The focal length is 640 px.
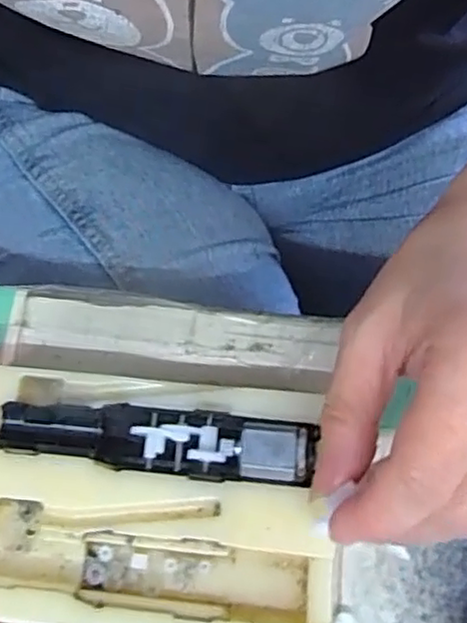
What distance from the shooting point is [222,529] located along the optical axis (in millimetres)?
235

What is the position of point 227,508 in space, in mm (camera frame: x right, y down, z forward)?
(-3, 71, 237)

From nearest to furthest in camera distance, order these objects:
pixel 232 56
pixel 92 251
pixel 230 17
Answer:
pixel 230 17 < pixel 232 56 < pixel 92 251

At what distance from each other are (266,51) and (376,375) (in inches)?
5.31

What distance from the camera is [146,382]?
9.87 inches

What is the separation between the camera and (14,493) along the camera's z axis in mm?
238

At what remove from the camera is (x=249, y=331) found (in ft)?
0.91

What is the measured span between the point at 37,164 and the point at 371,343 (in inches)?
8.68

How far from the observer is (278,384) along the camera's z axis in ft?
0.88

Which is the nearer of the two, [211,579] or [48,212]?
[211,579]

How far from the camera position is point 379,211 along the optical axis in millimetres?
396

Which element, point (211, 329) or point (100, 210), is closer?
point (211, 329)

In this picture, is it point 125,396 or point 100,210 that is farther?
point 100,210

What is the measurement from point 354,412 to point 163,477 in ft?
0.26

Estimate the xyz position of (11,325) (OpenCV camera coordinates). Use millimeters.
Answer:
(-97, 6, 277)

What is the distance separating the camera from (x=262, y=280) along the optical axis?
0.35 m

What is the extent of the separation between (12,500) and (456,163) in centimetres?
30.9

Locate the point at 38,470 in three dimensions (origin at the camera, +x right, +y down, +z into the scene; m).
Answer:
(-0.073, 0.059, 0.240)

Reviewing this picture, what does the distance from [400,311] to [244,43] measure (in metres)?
0.12

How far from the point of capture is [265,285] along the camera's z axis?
0.35 m

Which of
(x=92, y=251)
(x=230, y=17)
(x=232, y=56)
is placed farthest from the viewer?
(x=92, y=251)

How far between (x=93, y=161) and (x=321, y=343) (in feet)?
0.52

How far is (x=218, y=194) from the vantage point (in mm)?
358
